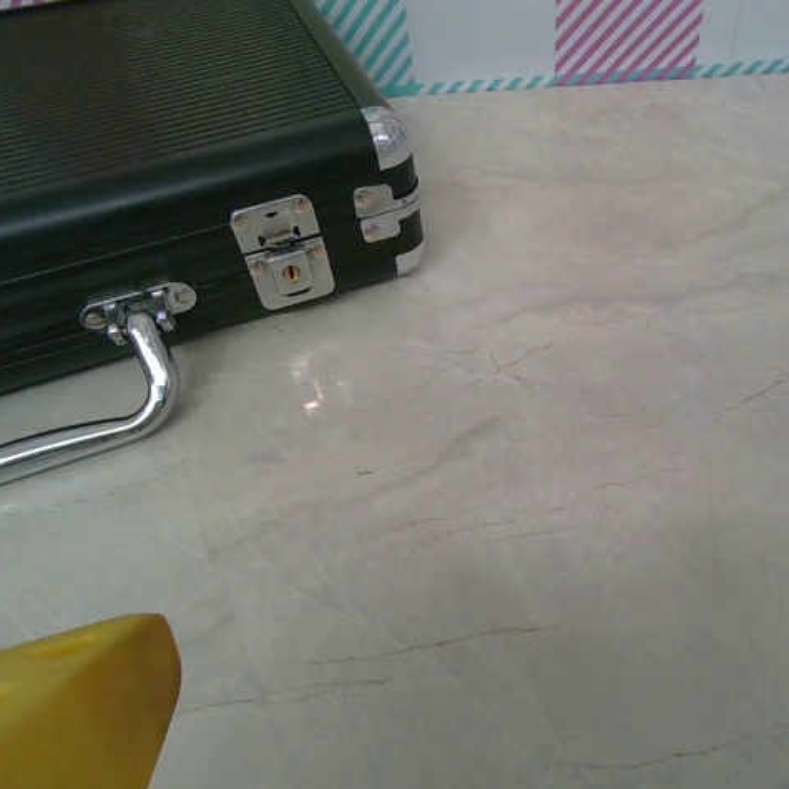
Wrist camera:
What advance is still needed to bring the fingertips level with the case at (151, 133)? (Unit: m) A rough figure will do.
0.16 m along the approach axis.
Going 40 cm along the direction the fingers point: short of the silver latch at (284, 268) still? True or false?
False.
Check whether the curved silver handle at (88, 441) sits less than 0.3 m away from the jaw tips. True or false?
True.
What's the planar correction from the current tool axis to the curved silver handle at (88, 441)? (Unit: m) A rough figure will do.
Move the gripper 0.13 m left and 0.03 m down.
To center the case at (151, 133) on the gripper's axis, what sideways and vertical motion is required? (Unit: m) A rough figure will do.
To center the case at (151, 133) on the tool axis, the gripper moves 0.12 m left and 0.06 m up.
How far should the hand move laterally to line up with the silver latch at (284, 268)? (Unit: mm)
75 mm left or so.
